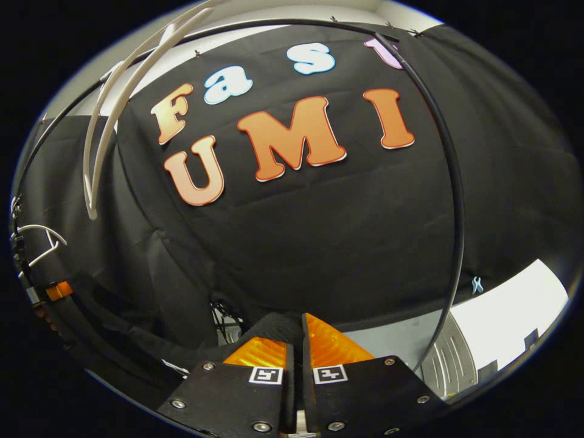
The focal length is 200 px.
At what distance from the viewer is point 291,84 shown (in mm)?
646

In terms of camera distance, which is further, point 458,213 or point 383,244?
point 383,244

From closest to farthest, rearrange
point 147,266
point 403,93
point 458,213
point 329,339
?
point 329,339 → point 458,213 → point 403,93 → point 147,266

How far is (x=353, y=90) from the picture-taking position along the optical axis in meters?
0.63

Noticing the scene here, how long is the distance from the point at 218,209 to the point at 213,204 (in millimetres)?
41

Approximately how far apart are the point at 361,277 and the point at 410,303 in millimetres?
457

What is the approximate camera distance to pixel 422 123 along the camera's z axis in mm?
635

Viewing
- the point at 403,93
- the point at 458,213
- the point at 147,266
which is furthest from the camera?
the point at 147,266

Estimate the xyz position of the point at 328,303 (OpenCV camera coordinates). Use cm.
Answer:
(20.4, 52.9, 97.1)

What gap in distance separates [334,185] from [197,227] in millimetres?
724

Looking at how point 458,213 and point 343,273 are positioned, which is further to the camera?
point 343,273

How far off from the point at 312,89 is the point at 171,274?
1.27 m

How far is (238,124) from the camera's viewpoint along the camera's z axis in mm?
730

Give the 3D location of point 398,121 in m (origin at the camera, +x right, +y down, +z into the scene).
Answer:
(0.461, -0.486, 0.646)

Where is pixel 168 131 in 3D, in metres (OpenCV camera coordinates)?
(-0.657, -0.532, 0.773)

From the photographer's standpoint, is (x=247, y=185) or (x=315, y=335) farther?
(x=247, y=185)

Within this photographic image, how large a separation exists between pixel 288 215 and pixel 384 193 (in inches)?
17.05

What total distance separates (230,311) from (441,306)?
140.4 centimetres

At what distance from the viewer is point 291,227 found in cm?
84.8

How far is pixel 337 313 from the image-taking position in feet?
3.25

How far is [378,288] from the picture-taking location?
901mm

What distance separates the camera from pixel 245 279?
994 millimetres

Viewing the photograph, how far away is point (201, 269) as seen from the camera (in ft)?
3.39
